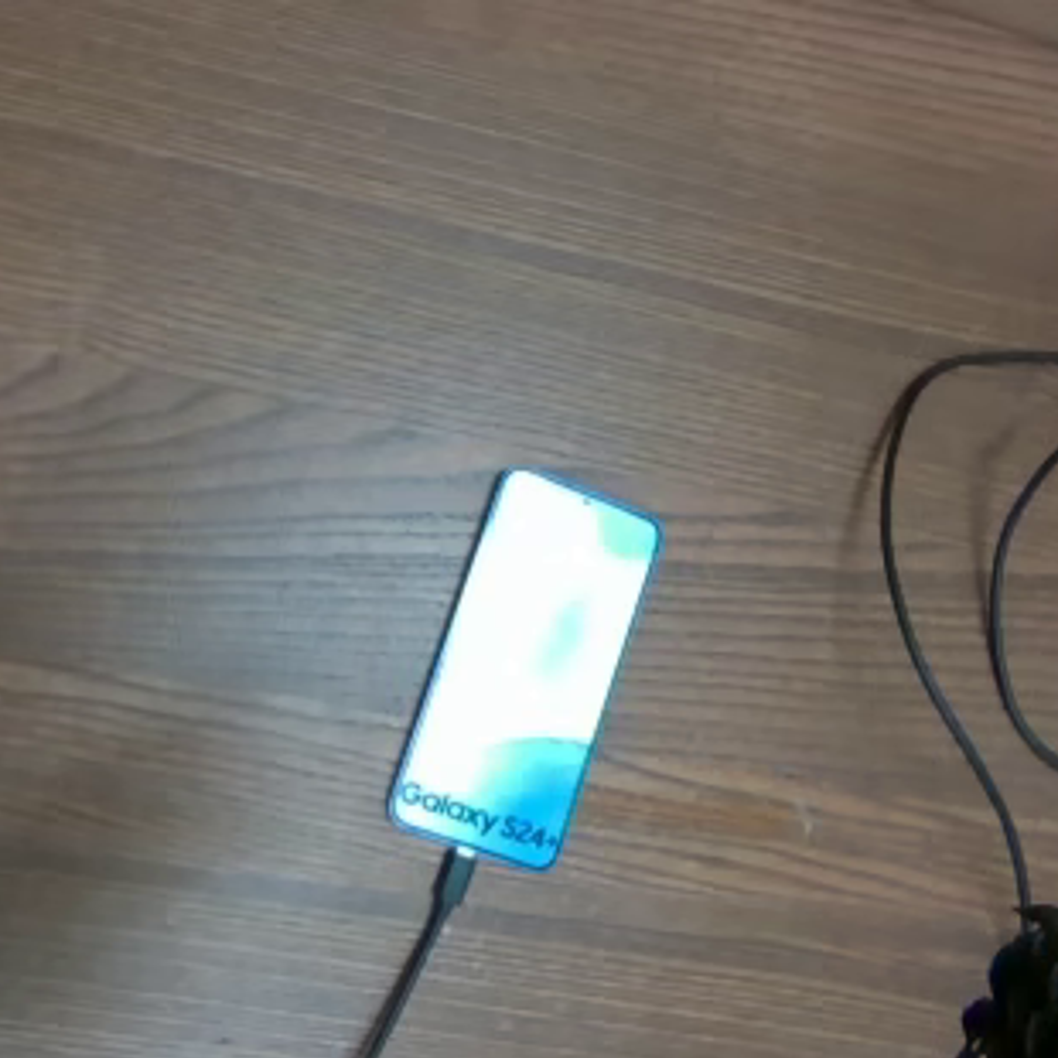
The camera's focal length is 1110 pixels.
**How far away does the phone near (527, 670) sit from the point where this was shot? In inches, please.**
18.3 inches

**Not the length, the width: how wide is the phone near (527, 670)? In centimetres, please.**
7.6 centimetres

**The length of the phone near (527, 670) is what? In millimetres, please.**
156 millimetres

